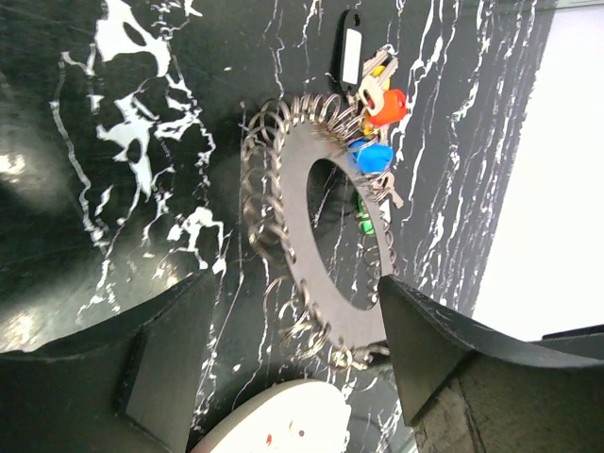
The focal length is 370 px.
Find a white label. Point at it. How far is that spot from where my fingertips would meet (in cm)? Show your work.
Where the fingertips would meet: at (298, 277), depth ~ 14.9 cm
White label: at (353, 37), depth ~ 22.2 cm
Ahead = object depth - fingertip depth = 22.2 - 14.9 = 7.3 cm
Right of the fingertips ~ 3.2 cm
Down from the fingertips ~ -13.6 cm
Distance = sqrt(ahead**2 + right**2 + down**2) = sqrt(7.3**2 + 3.2**2 + (-13.6)**2) = 15.8 cm
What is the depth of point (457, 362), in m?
0.068
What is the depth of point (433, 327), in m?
0.084
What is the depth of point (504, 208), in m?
0.621
